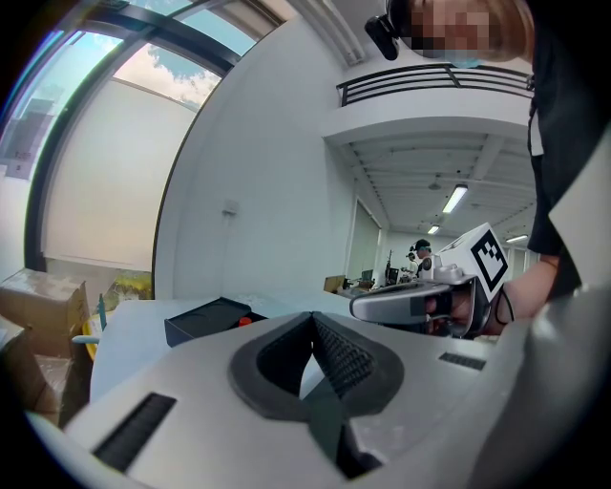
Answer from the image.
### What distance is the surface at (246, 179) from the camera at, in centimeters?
87.1 cm

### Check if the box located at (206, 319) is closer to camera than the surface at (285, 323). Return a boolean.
false

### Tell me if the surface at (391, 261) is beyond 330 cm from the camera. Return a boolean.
true

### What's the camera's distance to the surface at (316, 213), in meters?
1.548 m

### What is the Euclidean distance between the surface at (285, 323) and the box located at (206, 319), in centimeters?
41.3 cm

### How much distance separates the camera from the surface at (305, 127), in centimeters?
124.2 cm

